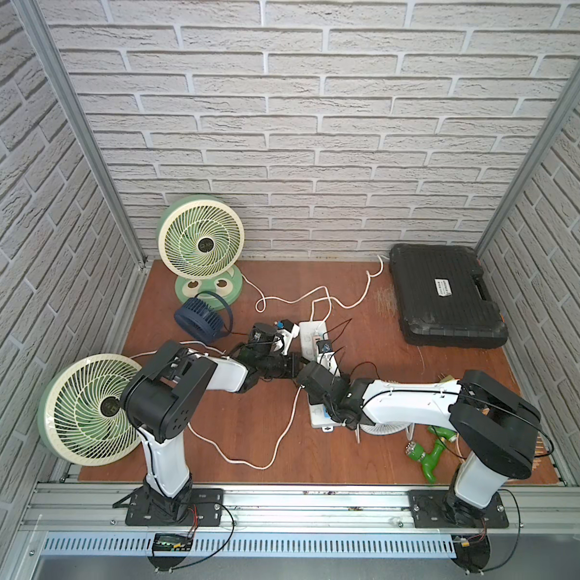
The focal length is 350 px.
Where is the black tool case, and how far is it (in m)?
(444, 298), 1.043 m
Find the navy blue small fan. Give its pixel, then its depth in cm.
(198, 321), 92.3 cm
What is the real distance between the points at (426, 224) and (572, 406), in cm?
63.5
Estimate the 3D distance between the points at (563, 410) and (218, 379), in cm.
84.7
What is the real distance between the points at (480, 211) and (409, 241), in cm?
23.0
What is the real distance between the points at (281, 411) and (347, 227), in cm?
62.6
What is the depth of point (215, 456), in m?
0.823
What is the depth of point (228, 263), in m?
1.018
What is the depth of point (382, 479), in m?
0.798
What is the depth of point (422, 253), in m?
1.152
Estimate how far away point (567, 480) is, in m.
0.847
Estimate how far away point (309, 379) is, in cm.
68.9
